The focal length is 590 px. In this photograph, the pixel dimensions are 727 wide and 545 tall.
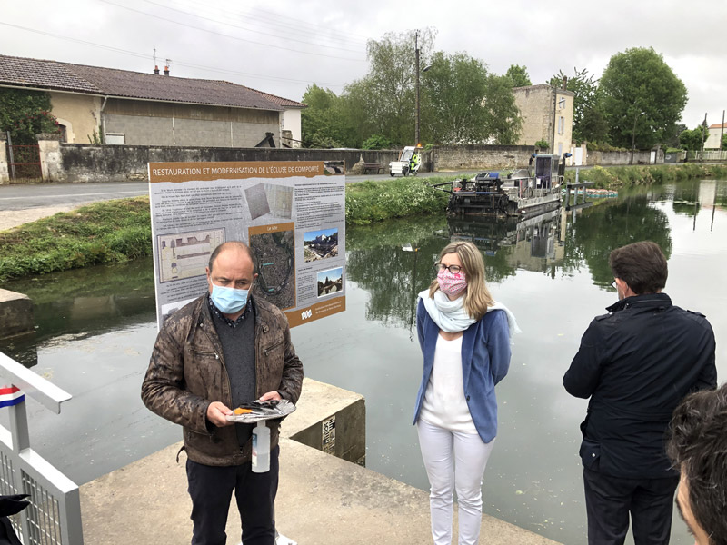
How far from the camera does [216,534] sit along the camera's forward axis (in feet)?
7.80

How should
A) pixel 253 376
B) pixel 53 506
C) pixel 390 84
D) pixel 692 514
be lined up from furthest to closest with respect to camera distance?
pixel 390 84, pixel 253 376, pixel 53 506, pixel 692 514

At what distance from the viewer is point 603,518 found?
98.8 inches

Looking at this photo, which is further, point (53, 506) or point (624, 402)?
point (624, 402)

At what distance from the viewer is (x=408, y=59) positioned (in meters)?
42.1

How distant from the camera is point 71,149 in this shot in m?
18.6

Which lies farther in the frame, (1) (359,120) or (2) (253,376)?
(1) (359,120)

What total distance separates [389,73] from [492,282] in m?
33.6

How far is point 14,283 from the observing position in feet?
32.8

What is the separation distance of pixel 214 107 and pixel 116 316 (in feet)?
71.6

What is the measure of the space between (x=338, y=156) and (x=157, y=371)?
25.8 meters

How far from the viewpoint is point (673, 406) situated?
7.90ft

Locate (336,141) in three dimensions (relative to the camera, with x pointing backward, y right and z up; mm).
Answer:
(-44156, -2013, 9862)

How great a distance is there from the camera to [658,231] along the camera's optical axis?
19.8 metres

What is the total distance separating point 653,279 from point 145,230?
12302 millimetres

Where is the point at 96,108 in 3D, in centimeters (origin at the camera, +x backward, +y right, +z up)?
(-2395, -1087, 668)

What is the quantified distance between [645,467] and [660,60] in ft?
234

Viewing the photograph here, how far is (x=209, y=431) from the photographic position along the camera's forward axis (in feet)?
7.20

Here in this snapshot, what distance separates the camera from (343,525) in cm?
302

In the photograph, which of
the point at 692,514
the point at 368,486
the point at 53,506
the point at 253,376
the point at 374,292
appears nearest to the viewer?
the point at 692,514

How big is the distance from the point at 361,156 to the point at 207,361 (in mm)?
29118

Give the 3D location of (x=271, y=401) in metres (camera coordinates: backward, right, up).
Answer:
(-2.25, -0.35, -0.49)

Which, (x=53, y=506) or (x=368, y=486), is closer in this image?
(x=53, y=506)
